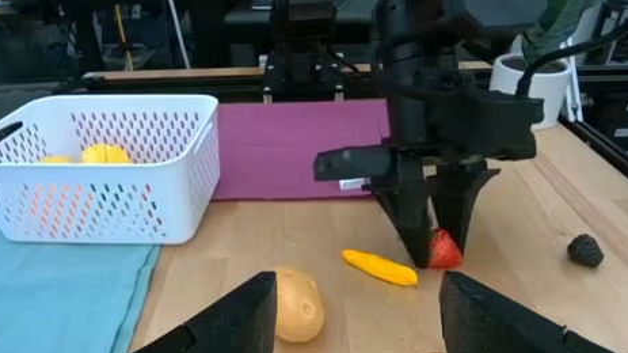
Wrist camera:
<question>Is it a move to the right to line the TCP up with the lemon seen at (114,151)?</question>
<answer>no</answer>
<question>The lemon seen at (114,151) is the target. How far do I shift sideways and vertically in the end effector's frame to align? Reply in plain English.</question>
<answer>Move 214 millimeters left and 33 millimeters down.</answer>
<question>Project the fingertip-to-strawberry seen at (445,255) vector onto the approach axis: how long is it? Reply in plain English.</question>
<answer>Approx. 211 millimeters.</answer>
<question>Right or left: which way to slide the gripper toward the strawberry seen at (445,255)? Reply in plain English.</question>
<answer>Right, as far as I can tell.</answer>
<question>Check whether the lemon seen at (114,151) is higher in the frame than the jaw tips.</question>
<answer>Yes.</answer>
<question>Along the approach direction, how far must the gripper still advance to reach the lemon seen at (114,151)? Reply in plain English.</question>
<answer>Something like 328 millimeters.</answer>
